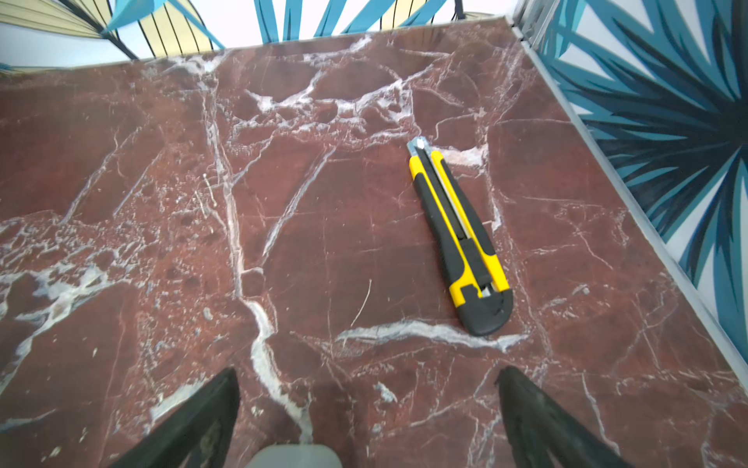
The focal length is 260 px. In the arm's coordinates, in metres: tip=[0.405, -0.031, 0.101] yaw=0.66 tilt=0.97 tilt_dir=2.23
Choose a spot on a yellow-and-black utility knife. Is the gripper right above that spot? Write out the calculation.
Yellow-and-black utility knife: pixel (459, 234)
Going straight down, the gripper lands at: (369, 383)
Error right in the image ~ 0.067 m
Error up in the image ~ 0.090 m
Image right, in the arm's axes = (cos(yaw), sin(yaw)) = (cos(0.66), sin(0.66)) = (0.790, 0.613)
Image up, in the arm's axes = (-sin(yaw), cos(yaw)) = (-0.613, 0.790)
Move = error right * image right + error up * image up = 0.067 * (0.790, 0.613) + 0.090 * (-0.613, 0.790) = (-0.002, 0.112) m
Target = tip + move = (0.405, -0.031) + (-0.002, 0.112) = (0.403, 0.081) m
Length of the move = sqrt((-0.002)**2 + 0.112**2) = 0.112 m
Lined up (within 0.02 m)? 0.112 >= 0.02, so no
